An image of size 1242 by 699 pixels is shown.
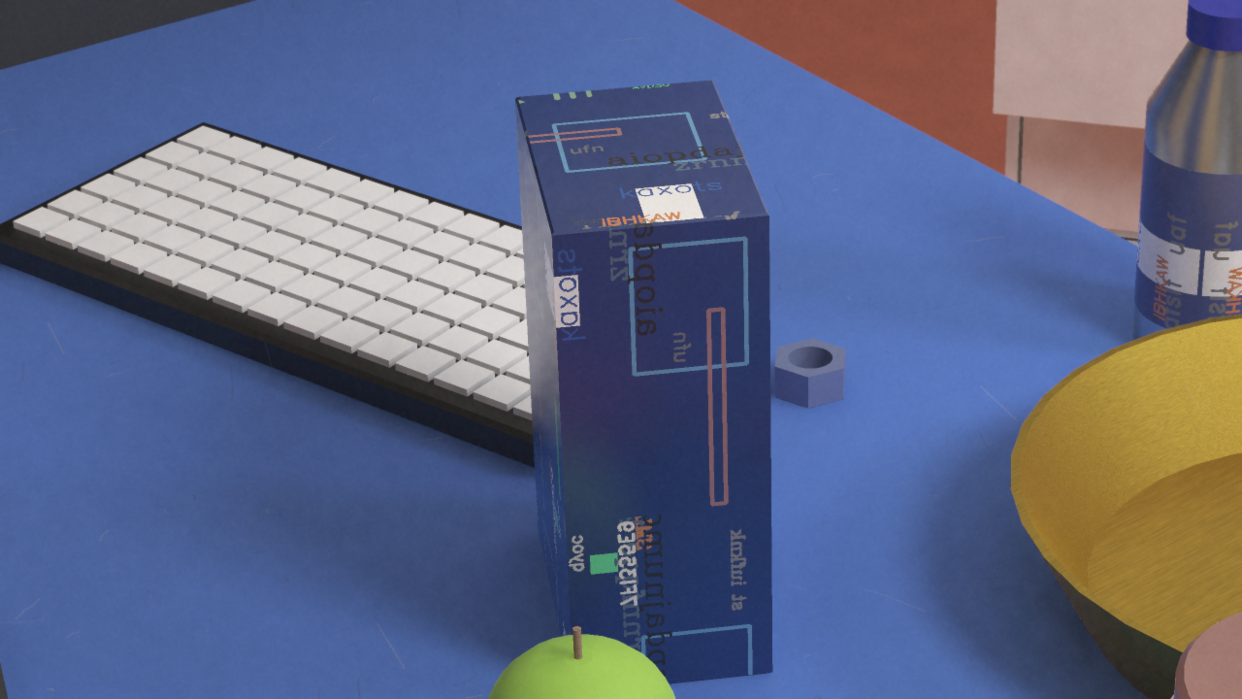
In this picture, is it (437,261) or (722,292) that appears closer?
(722,292)

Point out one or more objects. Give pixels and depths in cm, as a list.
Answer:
- keyboard [304,276]: 116.7 cm

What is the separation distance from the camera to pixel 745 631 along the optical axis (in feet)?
3.095

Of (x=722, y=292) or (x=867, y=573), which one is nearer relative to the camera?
(x=722, y=292)

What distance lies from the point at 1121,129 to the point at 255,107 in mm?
1334

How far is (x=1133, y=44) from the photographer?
2341 millimetres

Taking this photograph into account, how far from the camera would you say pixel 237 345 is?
1143mm

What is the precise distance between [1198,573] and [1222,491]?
0.053 metres

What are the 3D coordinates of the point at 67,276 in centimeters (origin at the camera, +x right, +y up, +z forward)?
(-22.3, 3.0, 119.3)

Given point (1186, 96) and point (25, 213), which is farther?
point (25, 213)

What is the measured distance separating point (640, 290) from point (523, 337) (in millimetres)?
244

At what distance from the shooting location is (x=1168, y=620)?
0.965m

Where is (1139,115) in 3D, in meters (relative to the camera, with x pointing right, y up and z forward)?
(0.416, 0.188, 2.369)

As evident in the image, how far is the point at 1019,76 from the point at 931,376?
51.35 inches

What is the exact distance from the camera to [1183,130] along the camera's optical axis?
107.2cm

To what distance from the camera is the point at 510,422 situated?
1.069 m

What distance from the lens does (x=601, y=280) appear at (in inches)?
34.43

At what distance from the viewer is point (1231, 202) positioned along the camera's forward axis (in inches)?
42.45
